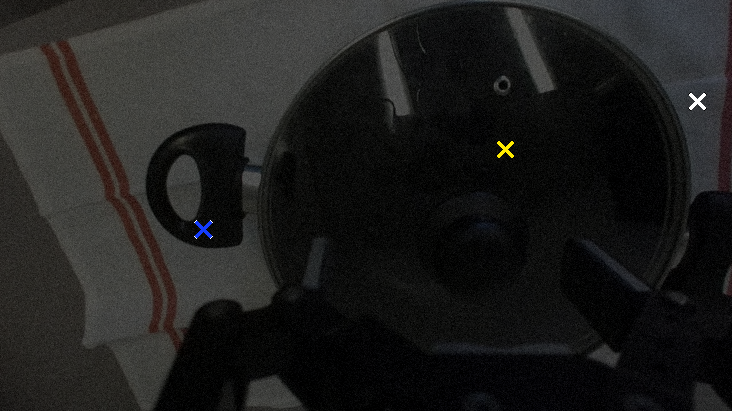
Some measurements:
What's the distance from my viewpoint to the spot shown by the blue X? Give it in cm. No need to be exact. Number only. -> 28
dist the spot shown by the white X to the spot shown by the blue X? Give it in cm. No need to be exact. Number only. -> 39
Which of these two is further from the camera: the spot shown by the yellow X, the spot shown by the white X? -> spot shown by the white X
